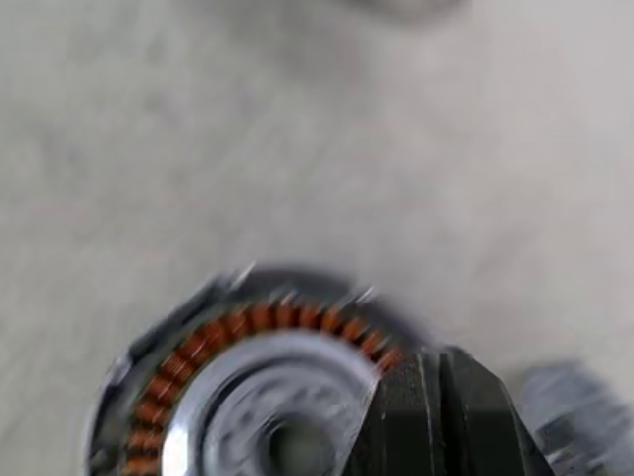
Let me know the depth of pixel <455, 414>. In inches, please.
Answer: 3 inches
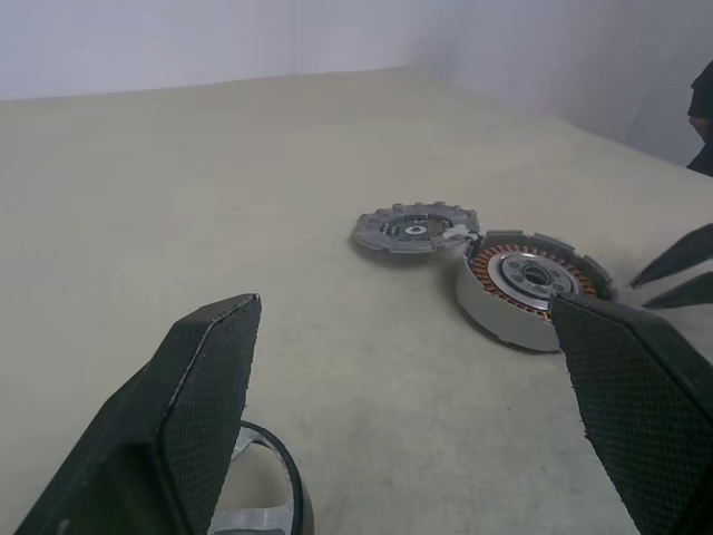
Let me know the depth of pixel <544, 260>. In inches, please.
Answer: 10 inches
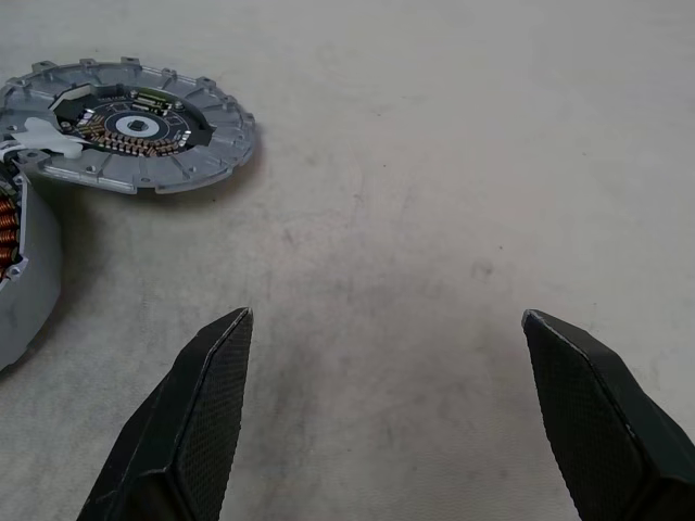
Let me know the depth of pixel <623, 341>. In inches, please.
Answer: 7 inches
